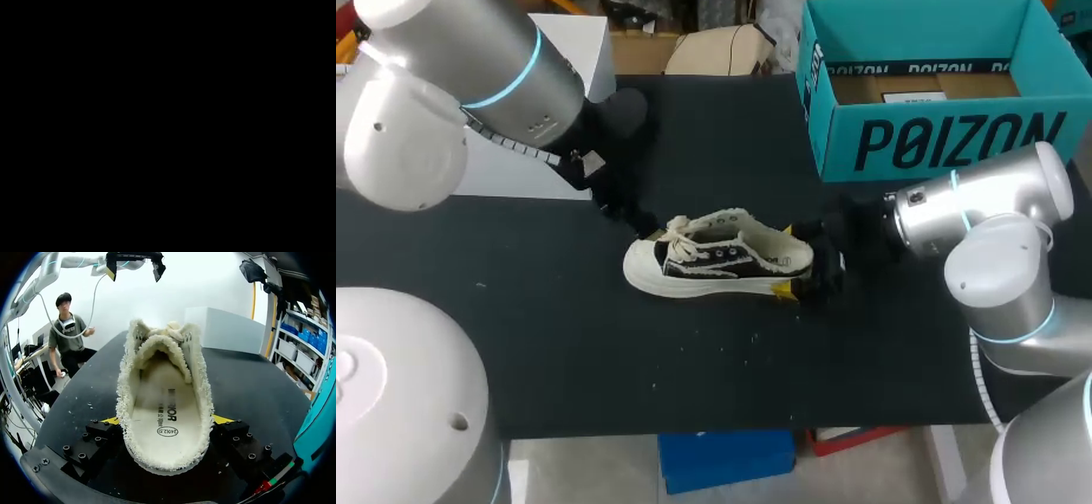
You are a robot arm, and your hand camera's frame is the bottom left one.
From the camera's point of view, which is nearer: the point at (168,324) or the point at (187,283)?
Answer: the point at (168,324)
From the camera's point of view, which is nearer: the point at (86,343) or the point at (252,429)?
Answer: the point at (252,429)
From the camera's point of view, which is nearer: the point at (136,305) or the point at (200,370)?
Answer: the point at (200,370)
